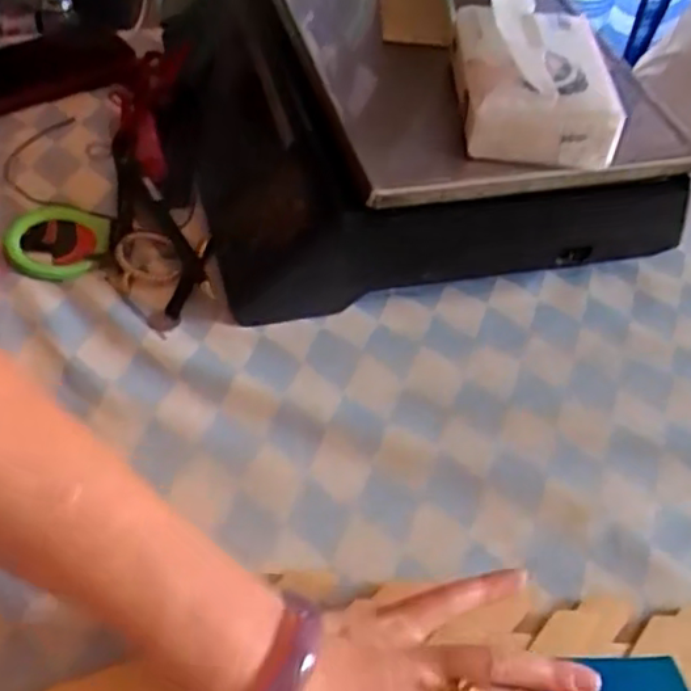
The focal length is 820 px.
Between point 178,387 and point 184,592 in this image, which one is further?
point 178,387

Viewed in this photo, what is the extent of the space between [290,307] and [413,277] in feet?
0.279

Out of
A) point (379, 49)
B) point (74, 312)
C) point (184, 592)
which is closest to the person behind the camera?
point (184, 592)

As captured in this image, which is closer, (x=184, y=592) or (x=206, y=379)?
(x=184, y=592)

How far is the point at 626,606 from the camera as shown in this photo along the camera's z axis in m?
0.438

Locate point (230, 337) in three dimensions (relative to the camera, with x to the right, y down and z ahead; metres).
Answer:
(-0.076, -0.005, 0.538)

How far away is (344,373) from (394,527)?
0.108 meters

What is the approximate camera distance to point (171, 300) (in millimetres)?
549

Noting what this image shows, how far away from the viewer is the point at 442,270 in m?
0.560

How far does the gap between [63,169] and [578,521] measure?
455 mm

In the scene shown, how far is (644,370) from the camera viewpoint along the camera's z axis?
54.8cm

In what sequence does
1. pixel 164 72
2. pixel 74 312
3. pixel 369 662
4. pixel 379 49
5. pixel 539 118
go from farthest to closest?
pixel 164 72 → pixel 379 49 → pixel 74 312 → pixel 539 118 → pixel 369 662

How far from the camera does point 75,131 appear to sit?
0.670 meters

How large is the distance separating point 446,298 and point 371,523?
0.184 metres

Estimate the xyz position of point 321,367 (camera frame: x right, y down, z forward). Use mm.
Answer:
(-15, 14, 528)

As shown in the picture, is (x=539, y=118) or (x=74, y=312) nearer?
(x=539, y=118)

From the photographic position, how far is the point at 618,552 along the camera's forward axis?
46.5 cm

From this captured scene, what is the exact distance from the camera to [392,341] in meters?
0.548

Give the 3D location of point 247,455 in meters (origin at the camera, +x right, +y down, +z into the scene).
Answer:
(-0.057, 0.064, 0.479)

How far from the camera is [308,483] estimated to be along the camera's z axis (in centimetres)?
47.2

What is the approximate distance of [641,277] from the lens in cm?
60.9

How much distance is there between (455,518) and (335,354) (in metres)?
0.134

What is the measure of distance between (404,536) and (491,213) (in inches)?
8.32
